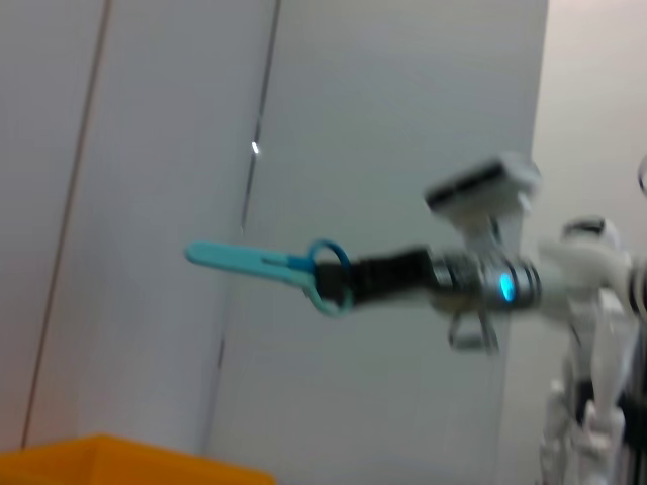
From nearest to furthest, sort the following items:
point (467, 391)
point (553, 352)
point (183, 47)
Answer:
1. point (183, 47)
2. point (467, 391)
3. point (553, 352)

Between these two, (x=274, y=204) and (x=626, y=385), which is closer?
(x=274, y=204)

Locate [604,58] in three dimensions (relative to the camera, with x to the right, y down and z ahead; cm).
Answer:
(122.6, -80.0, 265.9)

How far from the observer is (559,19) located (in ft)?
8.945

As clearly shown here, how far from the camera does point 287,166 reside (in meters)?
0.937

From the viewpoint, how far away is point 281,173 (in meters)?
0.938

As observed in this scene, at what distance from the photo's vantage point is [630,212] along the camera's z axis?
2529 millimetres

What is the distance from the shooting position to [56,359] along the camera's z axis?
56.1cm

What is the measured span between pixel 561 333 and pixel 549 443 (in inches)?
17.72

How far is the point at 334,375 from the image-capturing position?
34.38 inches

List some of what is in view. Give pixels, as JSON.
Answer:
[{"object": "scissors", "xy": [264, 267]}]

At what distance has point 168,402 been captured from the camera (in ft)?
2.575

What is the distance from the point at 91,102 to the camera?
1.812ft

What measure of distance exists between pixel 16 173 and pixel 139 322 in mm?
258

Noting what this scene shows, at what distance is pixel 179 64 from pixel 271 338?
41.1 centimetres

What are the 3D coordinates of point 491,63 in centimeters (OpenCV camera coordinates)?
(24.9, -26.0, 88.5)

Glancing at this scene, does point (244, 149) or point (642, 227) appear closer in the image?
point (244, 149)

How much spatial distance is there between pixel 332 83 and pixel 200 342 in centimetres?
43.0
